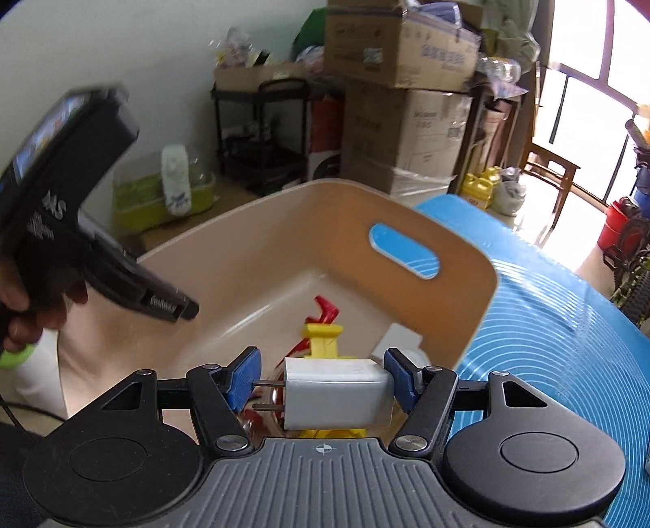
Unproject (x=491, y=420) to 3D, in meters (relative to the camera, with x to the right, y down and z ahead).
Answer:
(0.041, 0.033, 0.060)

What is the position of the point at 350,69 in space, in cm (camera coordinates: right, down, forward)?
(7.4, -58.6, 66.8)

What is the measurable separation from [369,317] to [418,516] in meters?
0.28

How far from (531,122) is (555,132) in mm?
1177

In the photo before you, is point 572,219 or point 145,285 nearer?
point 145,285

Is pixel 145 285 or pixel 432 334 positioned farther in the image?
pixel 432 334

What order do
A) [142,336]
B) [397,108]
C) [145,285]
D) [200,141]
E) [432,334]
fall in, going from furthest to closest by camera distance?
[200,141], [397,108], [432,334], [142,336], [145,285]

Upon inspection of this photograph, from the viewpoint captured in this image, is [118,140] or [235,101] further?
[235,101]

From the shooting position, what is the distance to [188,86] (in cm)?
82.2

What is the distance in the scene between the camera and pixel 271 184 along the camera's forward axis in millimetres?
969

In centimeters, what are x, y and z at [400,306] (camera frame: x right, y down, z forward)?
(7.9, 2.1, 30.4)

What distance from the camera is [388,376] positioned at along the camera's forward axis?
0.12m

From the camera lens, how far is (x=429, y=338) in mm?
283

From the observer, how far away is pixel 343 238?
1.058ft

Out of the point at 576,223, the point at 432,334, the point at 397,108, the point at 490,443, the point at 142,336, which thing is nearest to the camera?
the point at 490,443

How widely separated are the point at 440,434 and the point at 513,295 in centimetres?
37.1

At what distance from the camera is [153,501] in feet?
0.12

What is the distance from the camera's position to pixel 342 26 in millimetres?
593

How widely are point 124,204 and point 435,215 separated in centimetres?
82.1

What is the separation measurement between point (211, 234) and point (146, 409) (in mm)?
188

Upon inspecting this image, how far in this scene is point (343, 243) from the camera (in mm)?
325

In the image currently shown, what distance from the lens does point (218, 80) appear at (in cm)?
78.0

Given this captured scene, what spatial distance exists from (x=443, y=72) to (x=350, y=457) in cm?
97.4
